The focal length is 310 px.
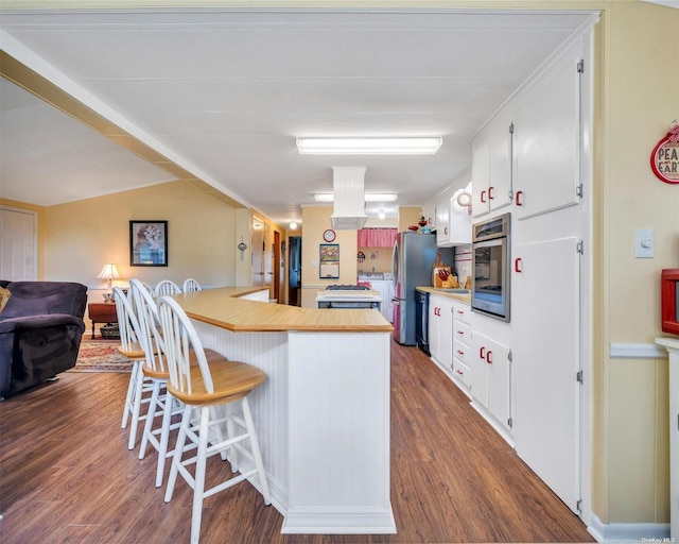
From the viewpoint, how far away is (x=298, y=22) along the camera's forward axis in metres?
1.39

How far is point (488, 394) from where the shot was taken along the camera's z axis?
7.38 ft

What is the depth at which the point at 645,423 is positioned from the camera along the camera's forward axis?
4.23ft

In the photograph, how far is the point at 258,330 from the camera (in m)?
1.33

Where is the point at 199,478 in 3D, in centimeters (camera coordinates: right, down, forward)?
(-58, 85, 127)

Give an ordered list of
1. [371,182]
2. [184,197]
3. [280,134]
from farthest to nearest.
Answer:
[184,197], [371,182], [280,134]

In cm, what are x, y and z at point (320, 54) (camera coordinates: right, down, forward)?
(-10, -112, 158)

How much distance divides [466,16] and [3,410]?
4038mm

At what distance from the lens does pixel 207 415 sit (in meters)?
1.34

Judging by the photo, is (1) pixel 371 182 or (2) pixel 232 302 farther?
(1) pixel 371 182

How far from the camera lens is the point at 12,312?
3045mm

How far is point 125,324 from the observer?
2.00m

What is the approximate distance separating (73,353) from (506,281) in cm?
405

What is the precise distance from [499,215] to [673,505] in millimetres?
1620

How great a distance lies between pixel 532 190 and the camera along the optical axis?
1735mm

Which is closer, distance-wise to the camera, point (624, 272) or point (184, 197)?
point (624, 272)

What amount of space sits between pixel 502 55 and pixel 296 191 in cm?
331

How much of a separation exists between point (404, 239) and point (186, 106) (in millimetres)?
3044

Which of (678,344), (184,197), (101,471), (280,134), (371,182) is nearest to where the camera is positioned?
(678,344)

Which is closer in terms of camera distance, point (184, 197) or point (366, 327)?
point (366, 327)

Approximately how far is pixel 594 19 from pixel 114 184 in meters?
6.08

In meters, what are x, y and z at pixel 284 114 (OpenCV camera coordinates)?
(-0.39, -1.13, 2.20)

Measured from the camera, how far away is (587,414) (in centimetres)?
136
